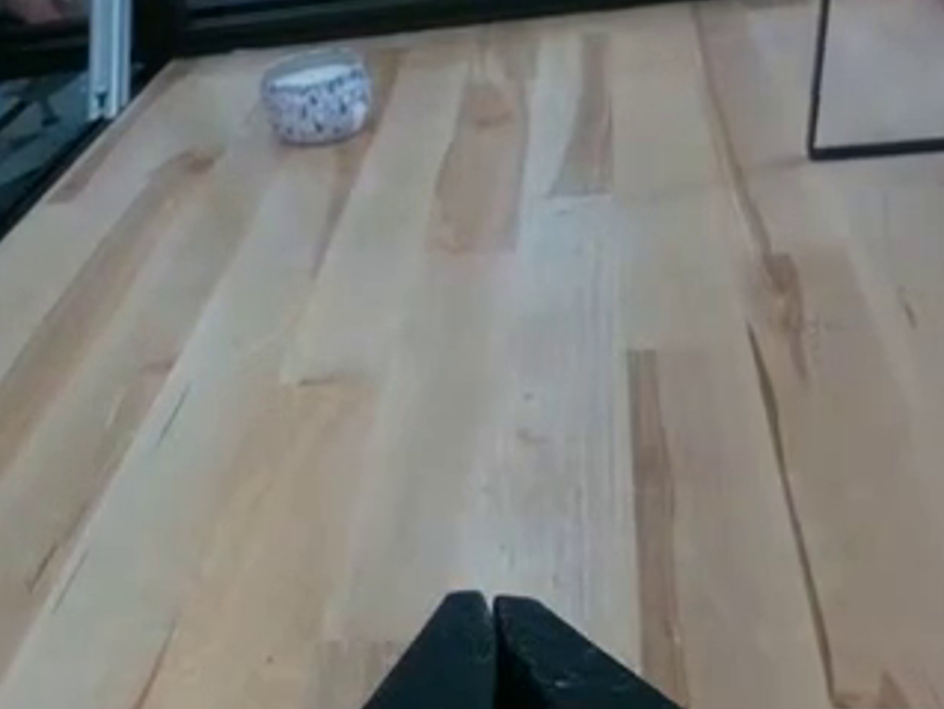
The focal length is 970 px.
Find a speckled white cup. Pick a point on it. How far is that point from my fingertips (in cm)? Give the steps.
Where the fingertips would meet: pixel (509, 647), depth: about 10.9 cm
Speckled white cup: pixel (319, 96), depth: about 52.9 cm
Ahead = object depth - fingertip depth = 52.9 - 10.9 = 42.0 cm
Right of the fingertips: about -6.3 cm
Down from the fingertips: about -23.1 cm
Total distance = sqrt(ahead^2 + right^2 + down^2) = sqrt(42.0^2 + (-6.3)^2 + (-23.1)^2) = 48.3 cm
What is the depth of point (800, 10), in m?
0.598
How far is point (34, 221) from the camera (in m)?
0.527
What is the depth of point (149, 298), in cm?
43.8
